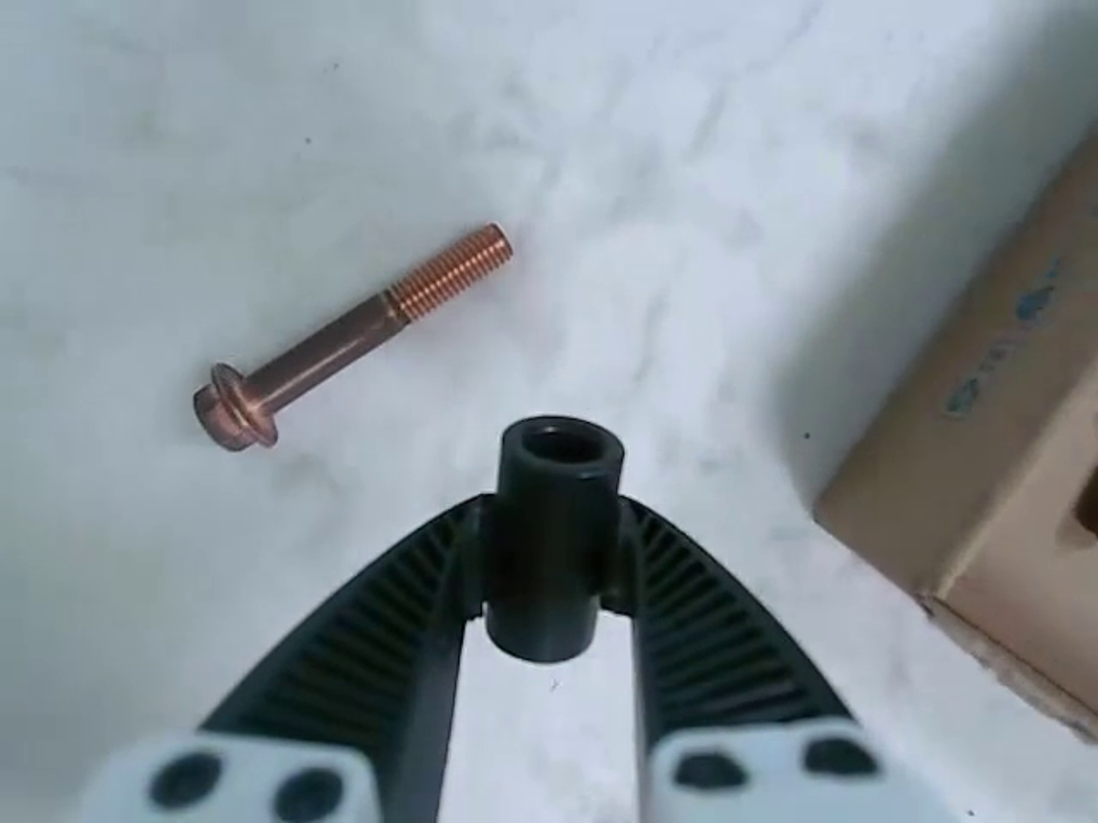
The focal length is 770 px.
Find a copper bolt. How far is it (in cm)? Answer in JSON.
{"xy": [352, 336], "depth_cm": 16.1}
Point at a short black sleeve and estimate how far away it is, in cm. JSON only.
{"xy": [558, 568], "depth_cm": 12.3}
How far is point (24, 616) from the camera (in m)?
0.174
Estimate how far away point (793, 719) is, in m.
0.084
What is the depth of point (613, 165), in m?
0.171
